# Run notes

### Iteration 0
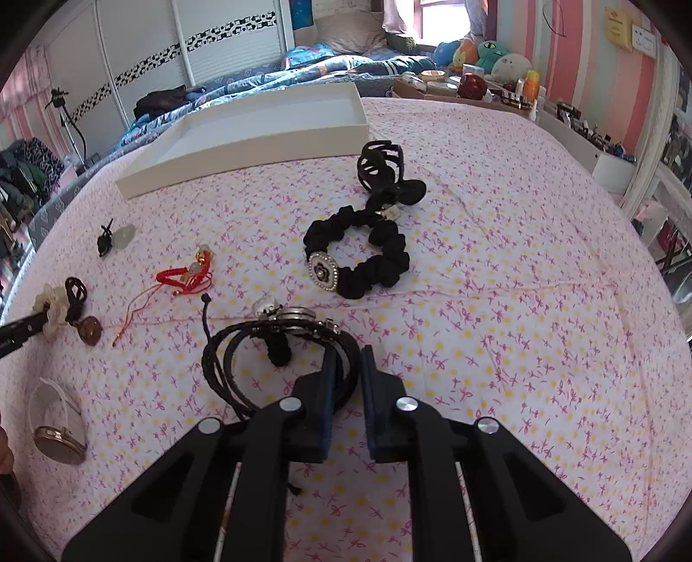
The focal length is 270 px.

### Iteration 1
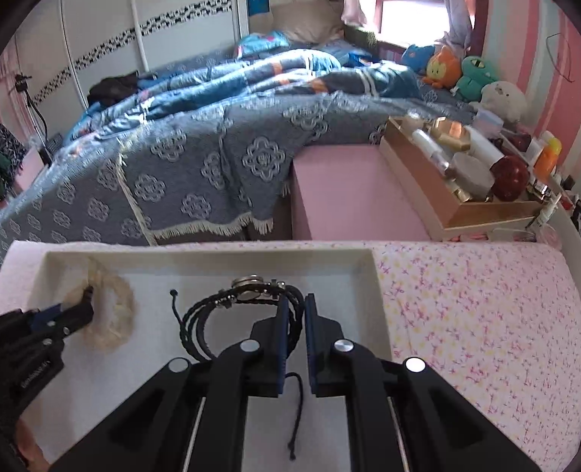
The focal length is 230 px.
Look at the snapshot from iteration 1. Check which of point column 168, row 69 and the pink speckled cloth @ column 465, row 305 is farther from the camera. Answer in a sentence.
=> Checking point column 168, row 69 against the pink speckled cloth @ column 465, row 305, the farther from the camera turns out to be point column 168, row 69.
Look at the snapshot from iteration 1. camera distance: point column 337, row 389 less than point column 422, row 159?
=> Yes

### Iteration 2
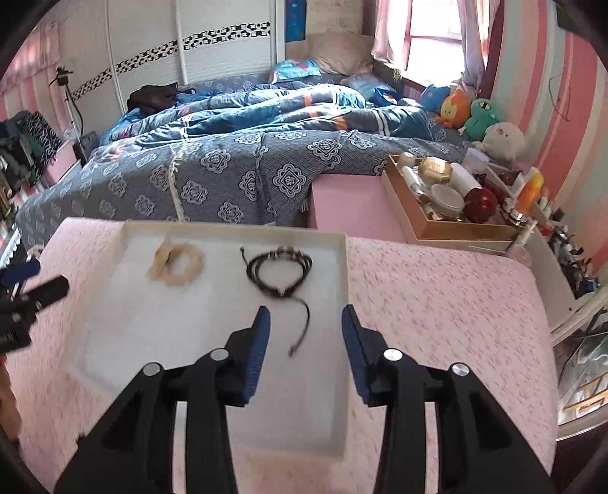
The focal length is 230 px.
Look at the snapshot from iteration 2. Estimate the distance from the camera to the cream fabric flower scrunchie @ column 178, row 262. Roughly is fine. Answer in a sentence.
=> The cream fabric flower scrunchie @ column 178, row 262 is at a depth of 11 in.
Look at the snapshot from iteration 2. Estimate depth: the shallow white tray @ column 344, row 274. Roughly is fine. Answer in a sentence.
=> Looking through the camera, the shallow white tray @ column 344, row 274 is about 10 in away.
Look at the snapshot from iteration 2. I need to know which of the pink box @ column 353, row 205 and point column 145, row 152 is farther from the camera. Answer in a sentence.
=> Between the pink box @ column 353, row 205 and point column 145, row 152, the object deeper in the scene is point column 145, row 152.
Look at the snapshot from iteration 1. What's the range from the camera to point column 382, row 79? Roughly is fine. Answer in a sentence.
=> Along the camera's viewing axis, point column 382, row 79 is 21 in out.
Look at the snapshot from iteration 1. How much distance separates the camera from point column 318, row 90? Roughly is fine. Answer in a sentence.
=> Seen from the camera, point column 318, row 90 lies at a depth of 21 in.
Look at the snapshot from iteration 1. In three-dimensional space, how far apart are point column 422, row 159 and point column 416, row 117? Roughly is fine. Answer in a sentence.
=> The straight-line distance between point column 422, row 159 and point column 416, row 117 is 4 in.
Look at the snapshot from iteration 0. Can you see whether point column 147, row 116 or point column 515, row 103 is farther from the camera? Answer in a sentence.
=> Of point column 147, row 116 and point column 515, row 103, the more distant from the viewpoint is point column 147, row 116.
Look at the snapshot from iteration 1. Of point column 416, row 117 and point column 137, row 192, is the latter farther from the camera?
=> Yes
